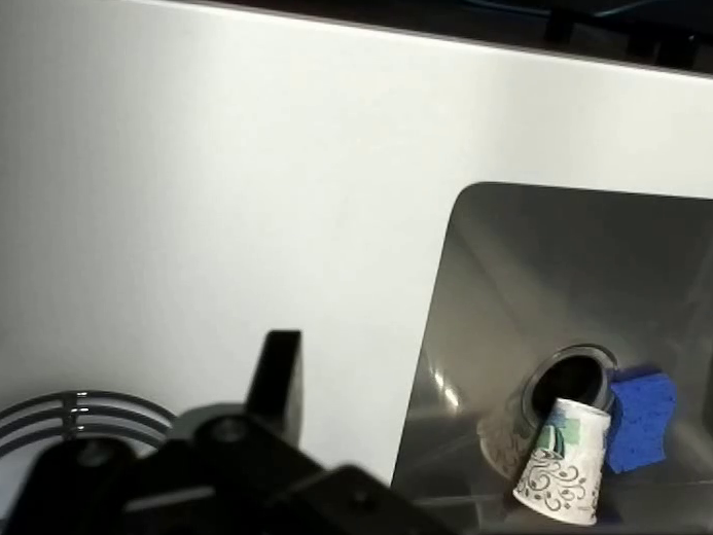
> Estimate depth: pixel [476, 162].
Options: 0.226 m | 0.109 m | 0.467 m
0.467 m
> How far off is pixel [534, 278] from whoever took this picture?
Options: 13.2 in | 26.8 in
26.8 in
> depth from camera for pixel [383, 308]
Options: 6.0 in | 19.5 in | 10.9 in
19.5 in
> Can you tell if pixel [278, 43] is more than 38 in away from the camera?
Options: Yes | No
No
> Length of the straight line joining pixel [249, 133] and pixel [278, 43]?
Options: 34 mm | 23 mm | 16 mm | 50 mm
50 mm
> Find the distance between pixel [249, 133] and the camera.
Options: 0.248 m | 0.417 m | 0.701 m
0.417 m
